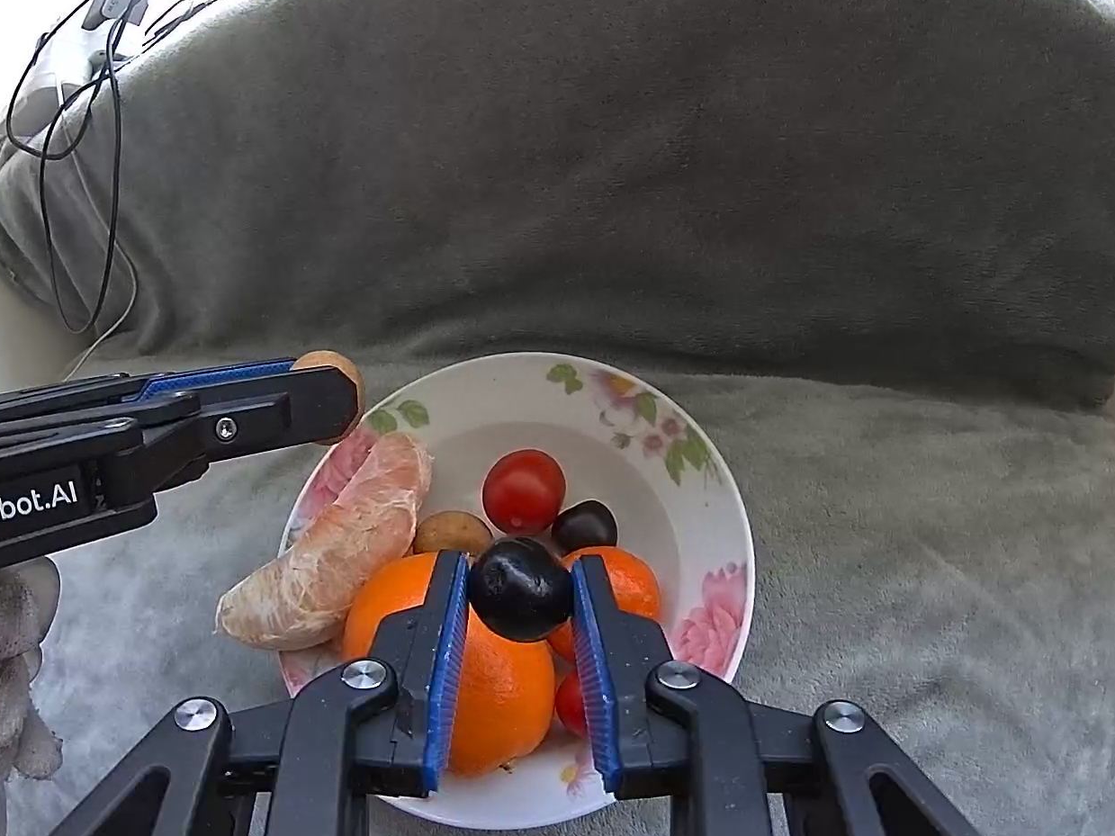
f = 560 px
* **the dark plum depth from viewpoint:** 4.4 in.
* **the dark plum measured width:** 0.8 in.
